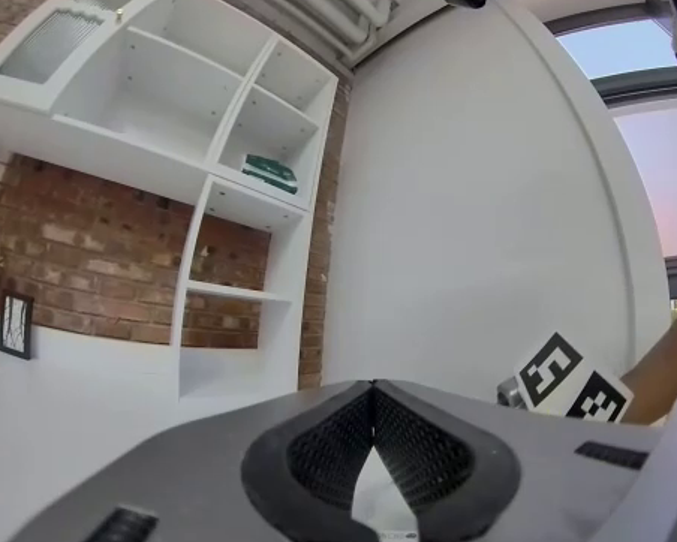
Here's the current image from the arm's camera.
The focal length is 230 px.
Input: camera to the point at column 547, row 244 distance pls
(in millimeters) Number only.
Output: 435
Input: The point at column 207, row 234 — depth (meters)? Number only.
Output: 0.774
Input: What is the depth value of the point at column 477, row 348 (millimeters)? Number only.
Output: 538
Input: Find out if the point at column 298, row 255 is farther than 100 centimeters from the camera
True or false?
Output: False.
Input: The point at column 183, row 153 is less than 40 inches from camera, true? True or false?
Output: True.
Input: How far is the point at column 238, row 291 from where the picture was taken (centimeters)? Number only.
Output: 51.6
